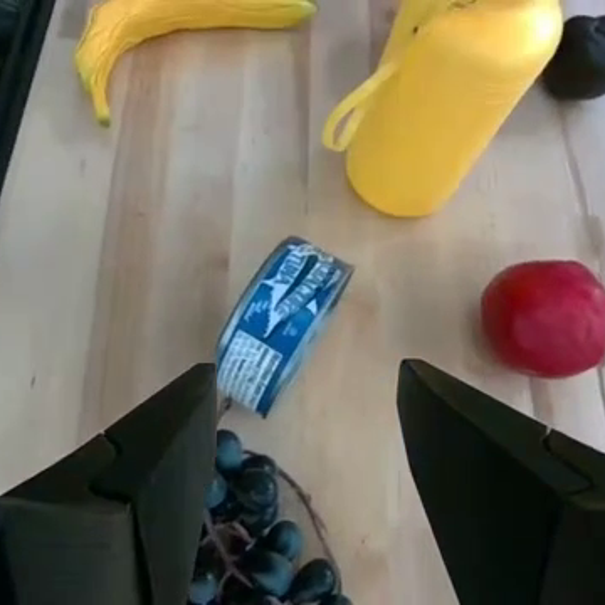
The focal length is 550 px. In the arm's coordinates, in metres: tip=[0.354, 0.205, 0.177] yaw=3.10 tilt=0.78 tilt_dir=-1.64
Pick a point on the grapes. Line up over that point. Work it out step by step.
Grapes: pixel (256, 538)
Where the gripper would land: (278, 485)
Error right in the picture ≈ -0.011 m
Error up in the picture ≈ -0.025 m
Picture right, in the arm's axes = (cos(yaw), sin(yaw)) = (cos(3.10), sin(3.10)) = (-0.999, 0.042)
Picture up, in the arm's axes = (-sin(yaw), cos(yaw)) = (-0.042, -0.999)
Move = error right * picture right + error up * picture up = -0.011 * (-0.999, 0.042) + (-0.025) * (-0.042, -0.999) = (0.012, 0.025) m
Target = tip + move = (0.354, 0.205) + (0.012, 0.025) = (0.366, 0.230) m
Distance to move = sqrt(0.012^2 + 0.025^2) = 0.028 m
Already lined up (within 0.02 m)? 0.028 >= 0.02, so no
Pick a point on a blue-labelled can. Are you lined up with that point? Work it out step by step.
Blue-labelled can: pixel (279, 325)
Where the gripper would land: (278, 485)
Error right in the picture ≈ -0.003 m
Error up in the picture ≈ 0.056 m
Picture right, in the arm's axes = (cos(yaw), sin(yaw)) = (cos(3.10), sin(3.10)) = (-0.999, 0.042)
Picture up, in the arm's axes = (-sin(yaw), cos(yaw)) = (-0.042, -0.999)
Move = error right * picture right + error up * picture up = -0.003 * (-0.999, 0.042) + 0.056 * (-0.042, -0.999) = (0.001, -0.056) m
Target = tip + move = (0.354, 0.205) + (0.001, -0.056) = (0.355, 0.149) m
Distance to move = sqrt(0.001^2 + (-0.056)^2) = 0.056 m
Lined up (within 0.02 m)? 0.056 >= 0.02, so no
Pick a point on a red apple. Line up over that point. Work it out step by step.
Red apple: pixel (547, 316)
Where the gripper would land: (278, 485)
Error right in the picture ≈ 0.131 m
Error up in the picture ≈ 0.076 m
Picture right, in the arm's axes = (cos(yaw), sin(yaw)) = (cos(3.10), sin(3.10)) = (-0.999, 0.042)
Picture up, in the arm's axes = (-sin(yaw), cos(yaw)) = (-0.042, -0.999)
Move = error right * picture right + error up * picture up = 0.131 * (-0.999, 0.042) + 0.076 * (-0.042, -0.999) = (-0.134, -0.070) m
Target = tip + move = (0.354, 0.205) + (-0.134, -0.070) = (0.220, 0.135) m
Distance to move = sqrt((-0.134)^2 + (-0.070)^2) = 0.151 m
Already lined up (within 0.02 m)? 0.151 >= 0.02, so no
